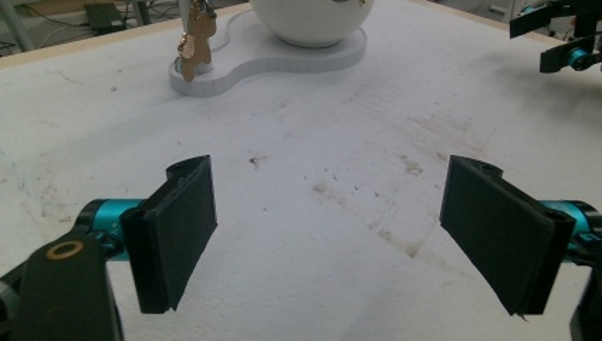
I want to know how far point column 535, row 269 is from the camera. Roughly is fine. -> 7 cm
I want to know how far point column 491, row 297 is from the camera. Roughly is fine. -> 16 cm
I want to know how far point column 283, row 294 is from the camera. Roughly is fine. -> 15 cm
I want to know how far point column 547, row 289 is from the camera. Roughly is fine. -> 7 cm
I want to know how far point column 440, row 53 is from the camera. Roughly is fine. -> 39 cm
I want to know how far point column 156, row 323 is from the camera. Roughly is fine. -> 14 cm
